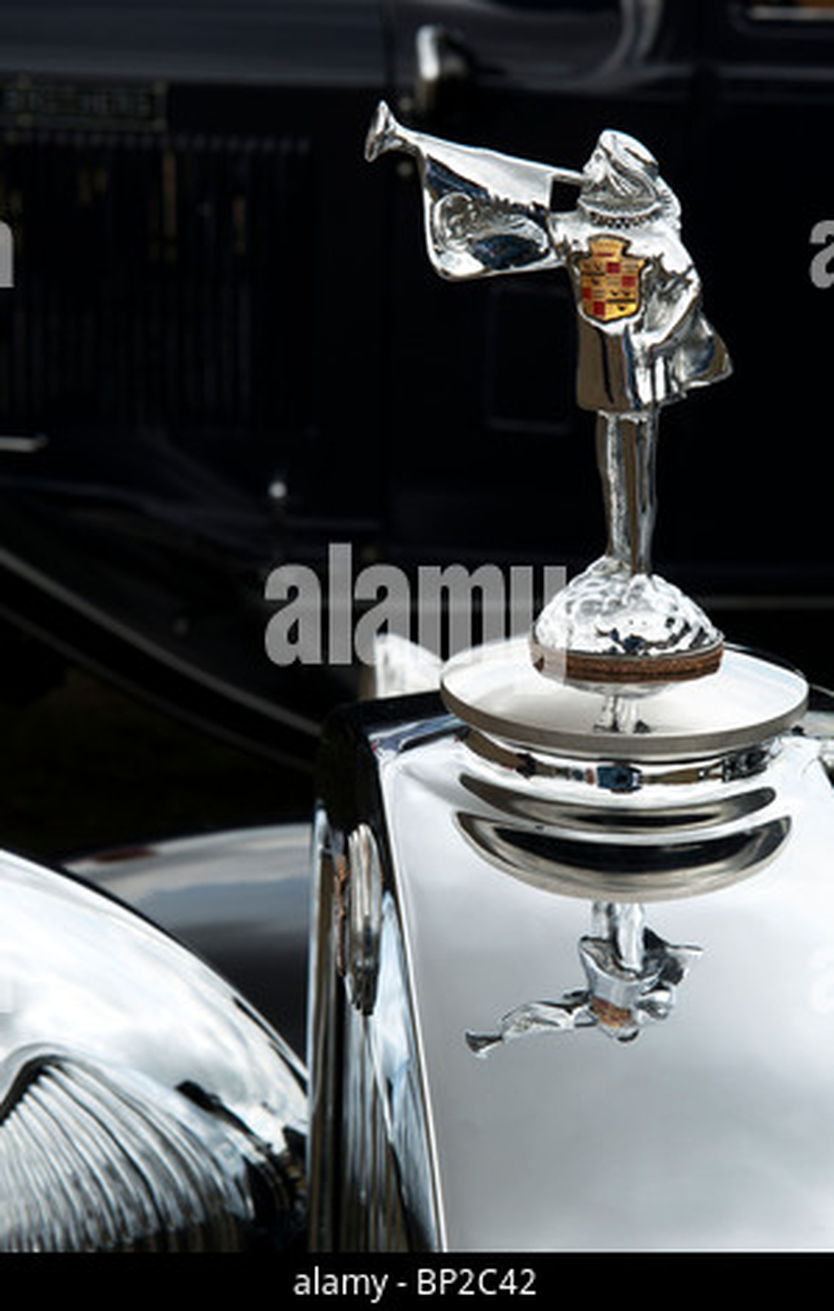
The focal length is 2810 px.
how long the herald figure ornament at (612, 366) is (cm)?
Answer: Around 12.3 centimetres
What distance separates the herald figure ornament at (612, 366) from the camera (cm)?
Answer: Around 65.1 centimetres
